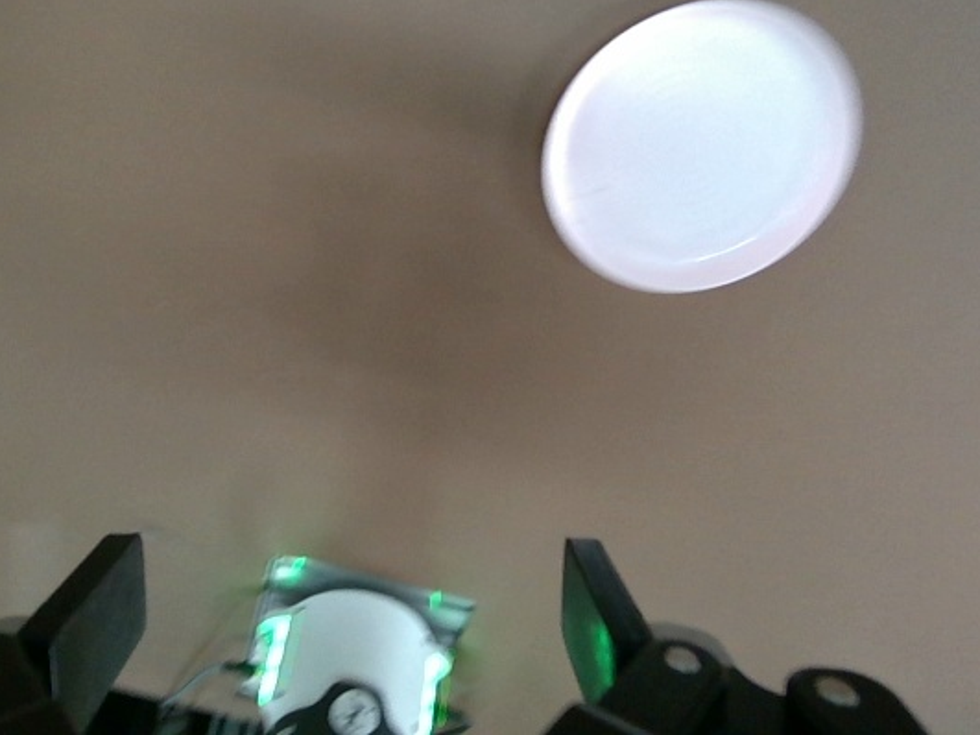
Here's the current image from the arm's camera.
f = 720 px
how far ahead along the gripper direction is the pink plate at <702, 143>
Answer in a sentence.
The gripper's remaining advance to be level with the pink plate at <702, 143> is 30.6 cm.
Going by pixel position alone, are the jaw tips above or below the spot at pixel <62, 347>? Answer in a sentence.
In the picture, the jaw tips are below the spot at pixel <62, 347>.
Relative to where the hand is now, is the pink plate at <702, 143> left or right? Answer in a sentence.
Relative to the gripper, the pink plate at <702, 143> is on the right.
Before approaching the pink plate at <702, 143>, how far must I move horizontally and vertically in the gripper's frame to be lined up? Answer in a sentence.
Aligning the claw with the pink plate at <702, 143> in the gripper frame takes 20.3 cm right and 12.2 cm up.
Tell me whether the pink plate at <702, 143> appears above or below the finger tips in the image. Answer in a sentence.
The pink plate at <702, 143> appears above the finger tips in the image.
